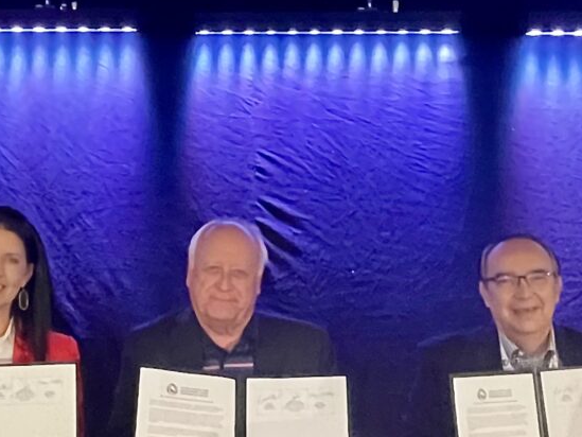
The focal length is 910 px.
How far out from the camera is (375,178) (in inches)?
154

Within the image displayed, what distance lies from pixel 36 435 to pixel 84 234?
7.06ft

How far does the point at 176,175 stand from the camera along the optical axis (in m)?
3.86

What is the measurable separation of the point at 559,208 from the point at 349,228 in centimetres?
89

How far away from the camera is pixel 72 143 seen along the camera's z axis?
12.7 ft

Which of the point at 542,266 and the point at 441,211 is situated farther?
the point at 441,211

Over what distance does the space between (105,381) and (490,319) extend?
5.24ft

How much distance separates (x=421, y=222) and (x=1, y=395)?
2.49 metres

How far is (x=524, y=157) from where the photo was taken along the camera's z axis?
13.1ft

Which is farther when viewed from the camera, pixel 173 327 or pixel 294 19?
pixel 294 19

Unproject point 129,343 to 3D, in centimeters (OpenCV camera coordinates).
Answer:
(-46, 36, 257)

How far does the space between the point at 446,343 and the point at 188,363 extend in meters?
0.75

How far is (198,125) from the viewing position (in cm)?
391

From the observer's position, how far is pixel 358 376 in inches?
150

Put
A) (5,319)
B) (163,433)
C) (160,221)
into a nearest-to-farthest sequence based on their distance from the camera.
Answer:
1. (163,433)
2. (5,319)
3. (160,221)

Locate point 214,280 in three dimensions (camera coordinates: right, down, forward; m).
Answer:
(-0.21, 0.17, 2.52)

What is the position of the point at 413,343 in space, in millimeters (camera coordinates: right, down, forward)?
(509, 521, 3822)

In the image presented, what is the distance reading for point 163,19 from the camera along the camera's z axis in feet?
12.8

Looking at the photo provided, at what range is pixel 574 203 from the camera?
396cm

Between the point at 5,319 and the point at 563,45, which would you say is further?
the point at 563,45

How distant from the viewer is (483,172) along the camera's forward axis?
3971 mm

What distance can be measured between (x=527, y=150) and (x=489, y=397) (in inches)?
89.6

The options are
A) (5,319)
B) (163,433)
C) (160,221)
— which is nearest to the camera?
(163,433)
